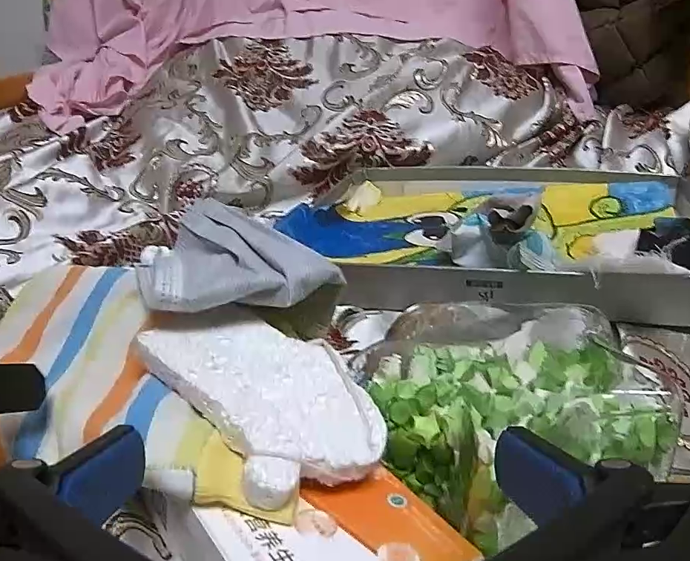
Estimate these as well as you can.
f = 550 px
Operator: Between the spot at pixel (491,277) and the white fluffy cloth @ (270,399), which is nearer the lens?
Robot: the white fluffy cloth @ (270,399)
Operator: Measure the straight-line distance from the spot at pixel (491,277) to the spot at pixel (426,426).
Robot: around 155 millimetres
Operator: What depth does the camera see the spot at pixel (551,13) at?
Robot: around 762 millimetres
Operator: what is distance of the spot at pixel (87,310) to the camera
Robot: around 246 millimetres
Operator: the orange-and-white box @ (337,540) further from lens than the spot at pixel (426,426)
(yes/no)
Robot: no
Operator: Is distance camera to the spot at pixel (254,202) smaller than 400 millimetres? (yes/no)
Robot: no
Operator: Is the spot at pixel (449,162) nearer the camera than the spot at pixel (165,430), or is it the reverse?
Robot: the spot at pixel (165,430)
